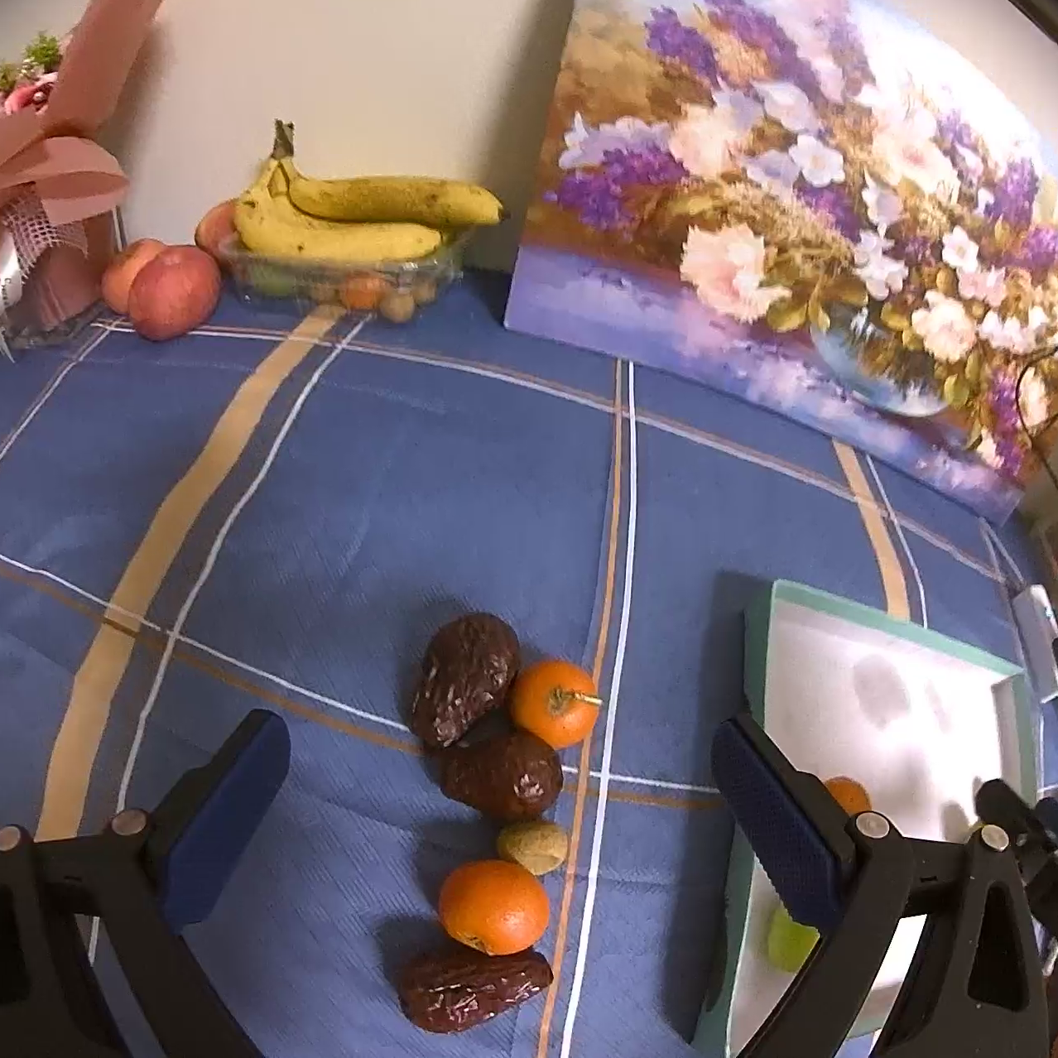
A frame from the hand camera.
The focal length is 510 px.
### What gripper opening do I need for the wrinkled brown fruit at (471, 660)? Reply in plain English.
The width of the wrinkled brown fruit at (471, 660) is 0.035 metres.

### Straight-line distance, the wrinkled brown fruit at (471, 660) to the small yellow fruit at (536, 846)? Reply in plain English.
A string stretched from the wrinkled brown fruit at (471, 660) to the small yellow fruit at (536, 846) would measure 0.074 metres.

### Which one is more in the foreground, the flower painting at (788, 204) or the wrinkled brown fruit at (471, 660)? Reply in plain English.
In the depth comparison of the flower painting at (788, 204) and the wrinkled brown fruit at (471, 660), the closer one is the wrinkled brown fruit.

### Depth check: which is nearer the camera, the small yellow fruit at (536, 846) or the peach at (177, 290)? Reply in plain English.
Of the small yellow fruit at (536, 846) and the peach at (177, 290), the camera is closer to the small yellow fruit.

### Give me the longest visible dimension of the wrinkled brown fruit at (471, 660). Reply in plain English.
Measured along its longest side, the wrinkled brown fruit at (471, 660) is about 0.055 metres.

